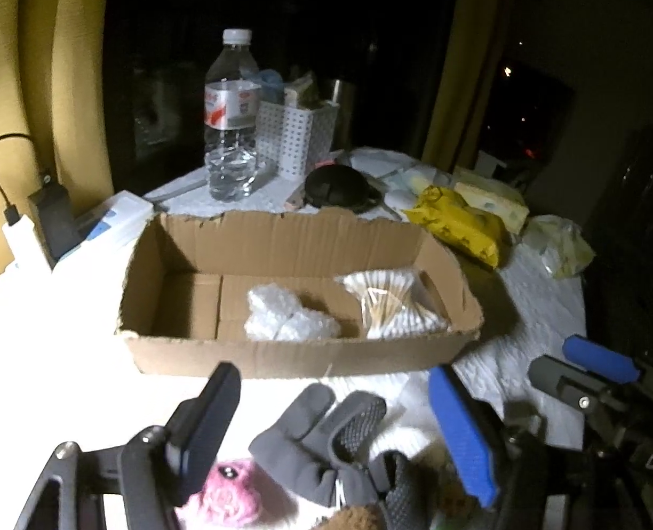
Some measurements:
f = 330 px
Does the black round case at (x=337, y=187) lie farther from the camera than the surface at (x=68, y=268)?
Yes
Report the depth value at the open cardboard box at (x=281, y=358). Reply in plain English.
The image puts the open cardboard box at (x=281, y=358) at a depth of 20.3 cm.
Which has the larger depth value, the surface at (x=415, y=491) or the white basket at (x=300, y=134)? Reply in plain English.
Of the surface at (x=415, y=491) and the white basket at (x=300, y=134), the one with the larger depth is the white basket at (x=300, y=134).
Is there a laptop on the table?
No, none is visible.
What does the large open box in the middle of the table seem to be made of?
It seems to be made of brown cardboard.
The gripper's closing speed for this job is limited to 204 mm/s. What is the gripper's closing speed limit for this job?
204 mm/s
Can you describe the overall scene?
A cluttered table with a pale covering holds an open box with a few packed items inside, surrounded by a bottle, bags and other small things. Gripper jaws reach in from the bottom of the view, near some gray gloves and a pink fuzzy item. Yellow curtains and a dark window are behind the table.
